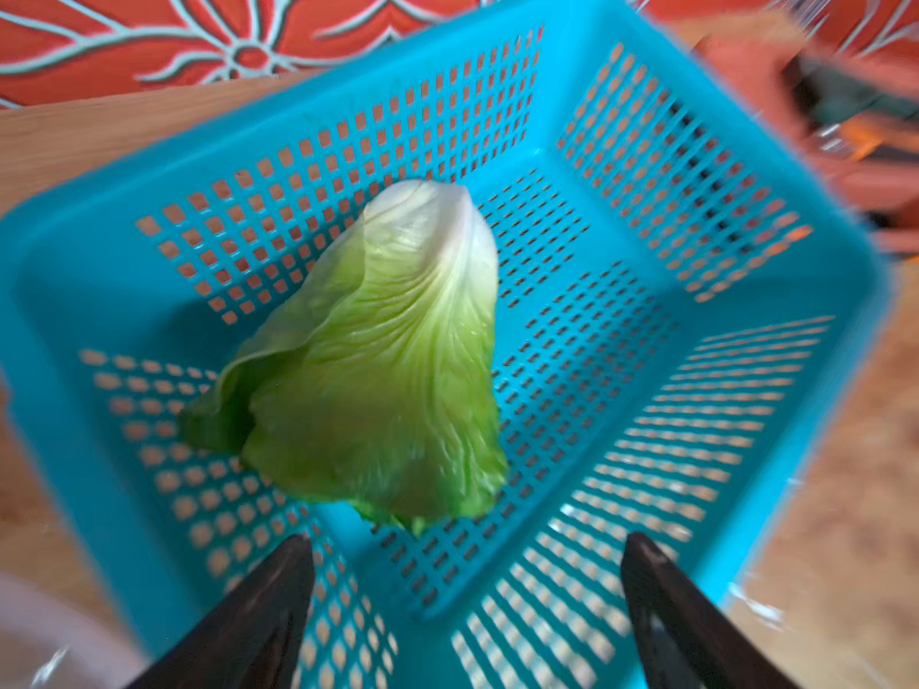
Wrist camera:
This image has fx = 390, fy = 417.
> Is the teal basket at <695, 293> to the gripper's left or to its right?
right
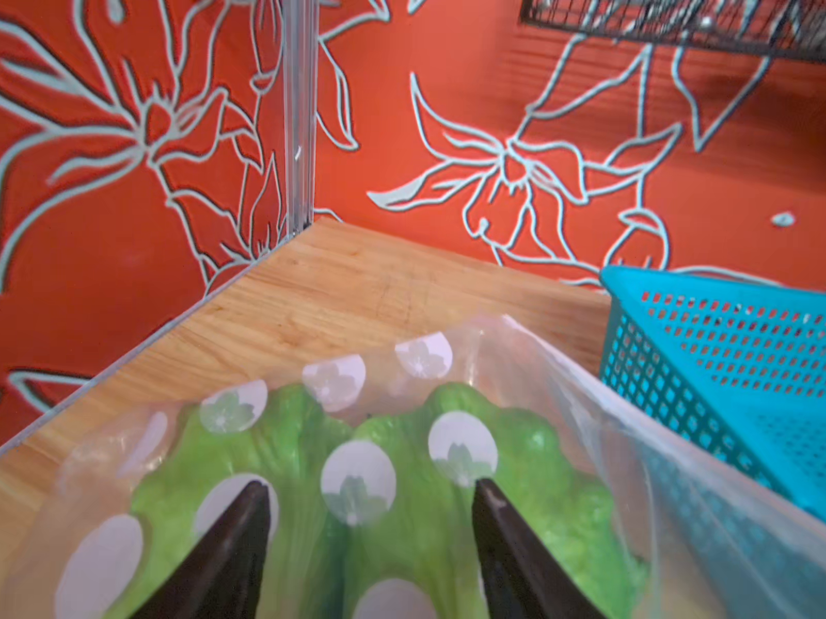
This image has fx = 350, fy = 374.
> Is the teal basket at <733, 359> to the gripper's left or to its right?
right
